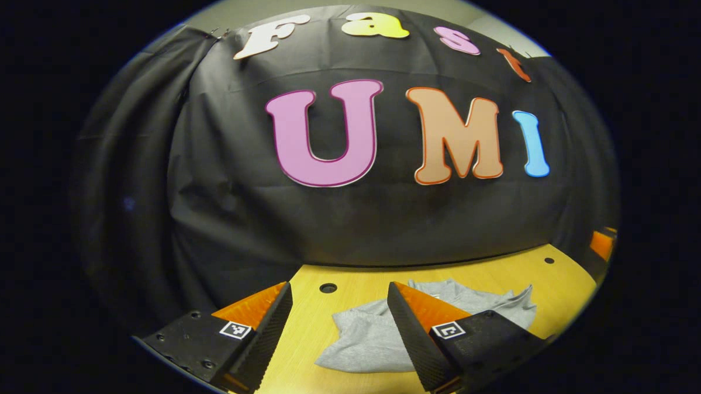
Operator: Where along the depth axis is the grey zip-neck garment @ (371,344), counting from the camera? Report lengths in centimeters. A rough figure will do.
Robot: The range from the camera to the grey zip-neck garment @ (371,344) is 26 cm.
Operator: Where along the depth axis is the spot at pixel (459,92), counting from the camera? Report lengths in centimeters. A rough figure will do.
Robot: The range from the camera to the spot at pixel (459,92) is 35 cm.
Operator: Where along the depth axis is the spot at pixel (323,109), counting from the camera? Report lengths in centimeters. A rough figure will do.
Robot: The range from the camera to the spot at pixel (323,109) is 37 cm.
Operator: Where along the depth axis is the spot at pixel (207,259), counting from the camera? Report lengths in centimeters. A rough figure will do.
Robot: The range from the camera to the spot at pixel (207,259) is 41 cm.
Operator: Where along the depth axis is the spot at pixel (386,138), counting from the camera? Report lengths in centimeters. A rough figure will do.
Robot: The range from the camera to the spot at pixel (386,138) is 38 cm.
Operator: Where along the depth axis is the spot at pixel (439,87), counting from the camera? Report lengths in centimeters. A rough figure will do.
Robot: The range from the camera to the spot at pixel (439,87) is 35 cm.
